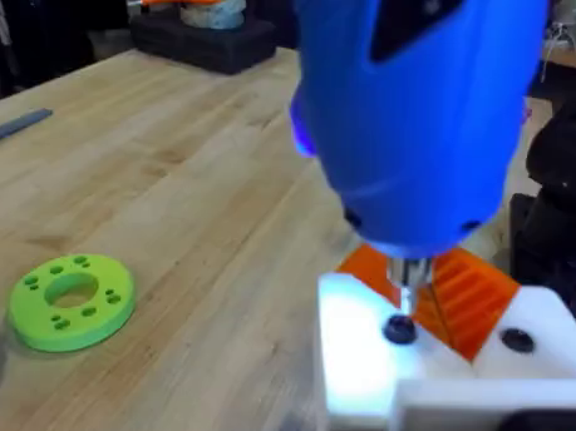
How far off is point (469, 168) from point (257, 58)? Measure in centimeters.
83.6 centimeters.
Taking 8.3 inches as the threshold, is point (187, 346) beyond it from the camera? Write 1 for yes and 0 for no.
1
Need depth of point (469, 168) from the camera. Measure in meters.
0.086 meters.
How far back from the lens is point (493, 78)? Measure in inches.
3.0 inches.
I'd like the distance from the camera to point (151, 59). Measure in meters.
0.847 meters.
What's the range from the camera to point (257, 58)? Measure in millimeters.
865 millimeters.
